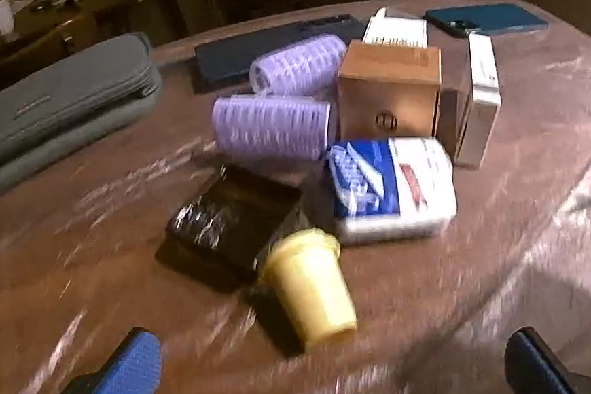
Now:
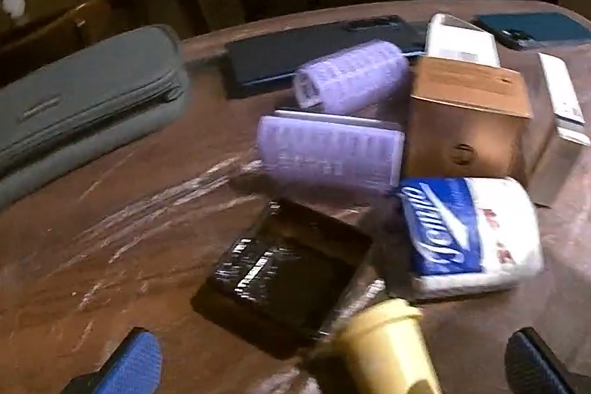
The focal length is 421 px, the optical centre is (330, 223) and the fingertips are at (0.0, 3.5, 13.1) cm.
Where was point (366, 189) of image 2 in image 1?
[304, 156]
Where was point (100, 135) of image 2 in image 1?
[84, 127]
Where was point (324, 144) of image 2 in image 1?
[265, 119]
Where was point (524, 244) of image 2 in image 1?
[439, 191]
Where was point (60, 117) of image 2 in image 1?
[48, 114]
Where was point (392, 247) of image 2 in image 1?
[322, 199]
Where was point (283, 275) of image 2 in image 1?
[230, 228]
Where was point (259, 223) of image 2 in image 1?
[210, 185]
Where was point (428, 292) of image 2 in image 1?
[351, 234]
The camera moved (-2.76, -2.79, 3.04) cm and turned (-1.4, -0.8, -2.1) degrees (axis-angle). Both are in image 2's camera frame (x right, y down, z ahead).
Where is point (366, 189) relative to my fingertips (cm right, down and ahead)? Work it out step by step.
Match in image 1: (304, 156)
Lens distortion: small
With the camera's turn undone = (304, 156) rotated by (1.4, 0.8, 2.1) degrees = (312, 145)
Parallax in x = 312 − 366 = -54 px
Pixels from centre = 312 − 330 = -18 px
Depth = (focal length × move right − pixels from centre × move ahead) / parallax = (421 × (-2.76) − (-18) × 3.04) / (-54) = (-1161.96 − (-54.72)) / (-54) = -1107.24 / (-54) = 20.5 cm
Right of the camera = (x − centre x) × depth / focal length = (366 − 330) × 20.5 / 421 = 1.8 cm
Down from the camera = (y − centre y) × depth / focal length = (189 − 223) × 20.5 / 421 = -1.7 cm
From the fingertips = (right, down, depth) − fingertips = (1.8, -1.7, 20.5) − (0.0, 3.5, 13.1) = (1.8, -5.2, 7.4) cm
Would the fingertips close on that exact spot? no
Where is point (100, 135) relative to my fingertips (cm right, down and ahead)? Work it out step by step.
Match in image 1: (84, 127)
Lens distortion: too large to triangulate
Estimated depth ≈ 24.3 cm
Right of the camera ≈ -15.1 cm
Down from the camera ≈ -5.8 cm
From the fingertips = (right, down, depth) − fingertips = (-15.1, -5.8, 24.3) − (0.0, 3.5, 13.1) = (-15.1, -9.3, 11.2) cm
Would the fingertips close on that exact spot? no
